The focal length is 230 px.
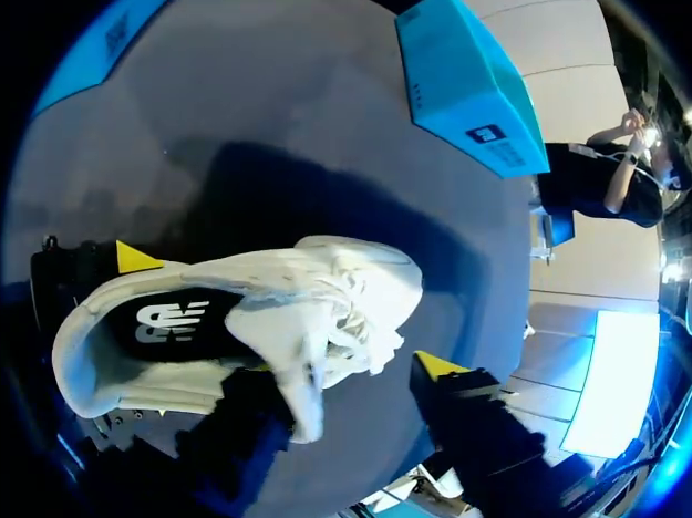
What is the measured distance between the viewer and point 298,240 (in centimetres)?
20.9

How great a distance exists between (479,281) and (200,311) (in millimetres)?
448

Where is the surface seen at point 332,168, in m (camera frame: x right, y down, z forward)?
(-0.014, -0.092, 0.225)

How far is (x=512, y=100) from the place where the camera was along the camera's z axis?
39.9 centimetres

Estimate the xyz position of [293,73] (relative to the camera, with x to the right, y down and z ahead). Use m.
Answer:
(-0.062, -0.205, 0.192)

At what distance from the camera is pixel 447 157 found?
1.106ft

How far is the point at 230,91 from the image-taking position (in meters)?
0.160

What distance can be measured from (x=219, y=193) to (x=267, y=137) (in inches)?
2.66

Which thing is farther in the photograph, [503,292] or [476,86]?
[503,292]

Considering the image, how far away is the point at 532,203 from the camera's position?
668 millimetres

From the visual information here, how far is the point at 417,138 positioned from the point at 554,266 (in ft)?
6.676

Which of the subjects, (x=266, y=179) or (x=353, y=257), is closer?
(x=353, y=257)

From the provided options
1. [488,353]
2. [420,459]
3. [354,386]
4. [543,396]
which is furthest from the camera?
[543,396]

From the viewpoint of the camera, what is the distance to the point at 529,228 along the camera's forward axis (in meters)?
0.647

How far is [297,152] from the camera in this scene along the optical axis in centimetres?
20.3

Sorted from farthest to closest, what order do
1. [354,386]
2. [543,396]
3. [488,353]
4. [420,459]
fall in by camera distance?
[543,396] → [488,353] → [420,459] → [354,386]

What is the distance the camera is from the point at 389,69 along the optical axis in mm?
267

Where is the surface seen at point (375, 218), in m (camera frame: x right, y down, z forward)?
(0.033, -0.045, 0.255)

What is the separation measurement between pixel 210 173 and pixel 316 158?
10.2cm

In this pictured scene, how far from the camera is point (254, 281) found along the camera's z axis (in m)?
0.087

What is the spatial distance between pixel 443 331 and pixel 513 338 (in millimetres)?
470

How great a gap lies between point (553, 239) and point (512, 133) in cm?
156.6
